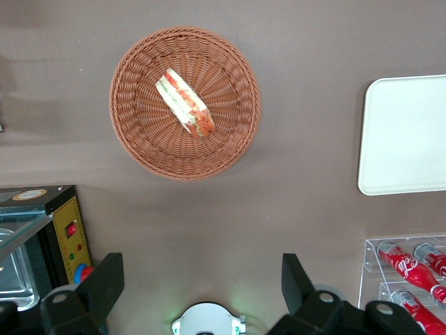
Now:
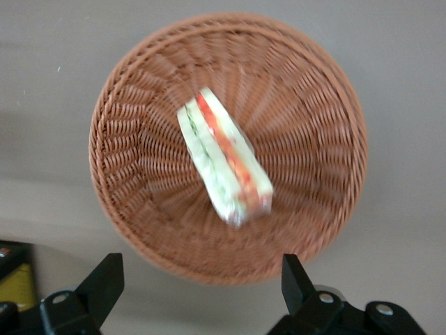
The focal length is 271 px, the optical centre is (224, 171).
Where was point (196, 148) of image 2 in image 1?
[168, 98]
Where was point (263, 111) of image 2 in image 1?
[203, 77]
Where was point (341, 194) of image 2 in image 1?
[250, 116]
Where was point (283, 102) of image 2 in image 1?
[213, 70]
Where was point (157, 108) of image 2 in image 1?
[143, 84]
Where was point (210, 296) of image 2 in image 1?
[193, 199]
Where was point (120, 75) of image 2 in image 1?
[122, 66]
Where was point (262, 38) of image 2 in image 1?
[194, 38]
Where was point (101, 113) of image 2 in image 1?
[114, 88]
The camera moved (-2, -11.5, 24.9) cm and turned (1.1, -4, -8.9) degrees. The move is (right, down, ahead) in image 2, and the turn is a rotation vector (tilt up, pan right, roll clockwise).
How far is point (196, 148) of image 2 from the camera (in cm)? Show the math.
Same point in image 1: (168, 98)
Lens distortion: small
Corrected for the turn = (168, 98) rotated by (-1.1, 4, 8.9) degrees = (199, 98)
Shift in y = 98 − 148 = -50 px
Pixels from centre = 98 − 171 = -73 px
Depth = (focal length × move down − pixels from centre × move ahead) / shift = (271 × (-11.5) − (-73) × 24.9) / (-50) = (-3116.5 − (-1817.7)) / (-50) = -1298.8 / (-50) = 26.0 cm
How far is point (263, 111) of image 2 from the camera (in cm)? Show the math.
Same point in image 1: (203, 77)
Lens distortion: small
Corrected for the turn = (203, 77) rotated by (-1.1, 4, 8.9) degrees = (236, 82)
Shift in y = 82 − 111 = -29 px
Pixels from centre = 82 − 171 = -89 px
Depth = (focal length × move down − pixels from centre × move ahead) / shift = (271 × (-11.5) − (-89) × 24.9) / (-29) = (-3116.5 − (-2216.1)) / (-29) = -900.4 / (-29) = 31.0 cm
